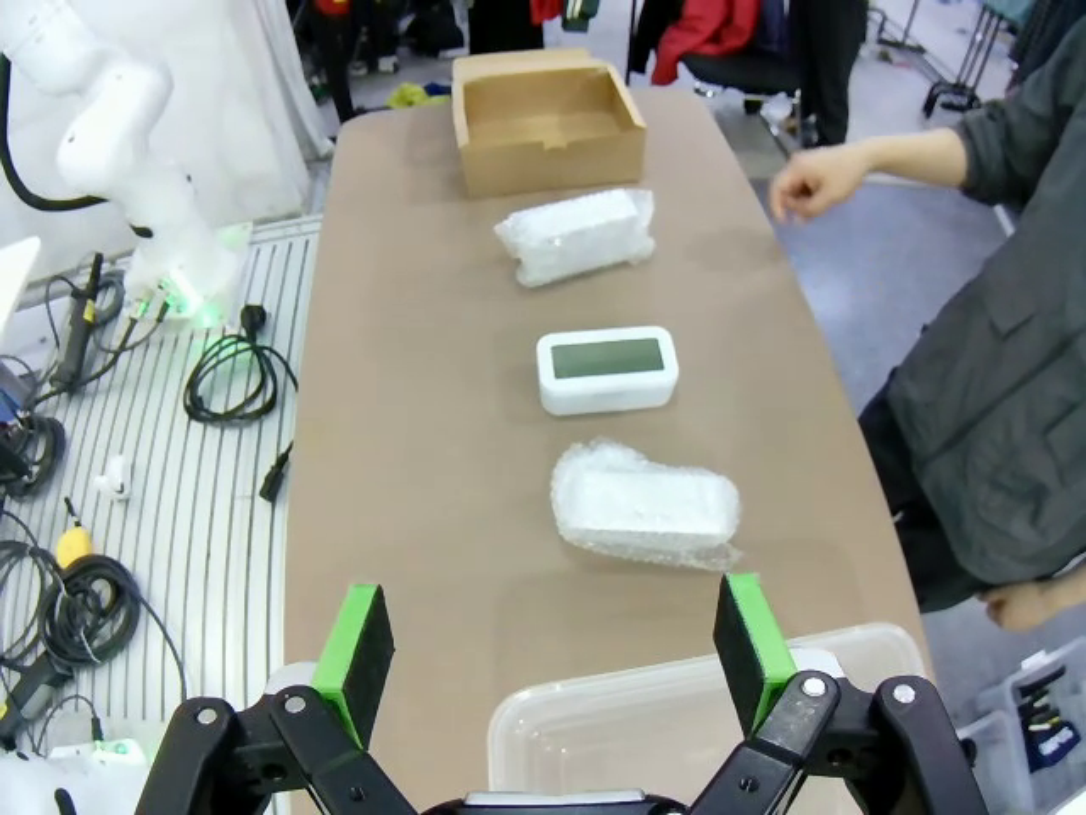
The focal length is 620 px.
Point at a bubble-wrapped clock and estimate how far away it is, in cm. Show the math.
Pixel: (576, 235)
Edges: (510, 253), (650, 218)
Apparent size = √((650 − 510)² + (253 − 218)²) = 144 px
Real size ≈ 16.2 cm
Distance = focal length × real size ÷ apparent size = 620 × 16.2 ÷ 144 = 69.8 cm
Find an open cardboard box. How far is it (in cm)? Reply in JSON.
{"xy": [545, 116], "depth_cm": 88.3}
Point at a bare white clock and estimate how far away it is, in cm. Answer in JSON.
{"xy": [606, 369], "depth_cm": 59.7}
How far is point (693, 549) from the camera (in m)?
0.499
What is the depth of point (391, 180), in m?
0.820
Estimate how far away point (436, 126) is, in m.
0.890
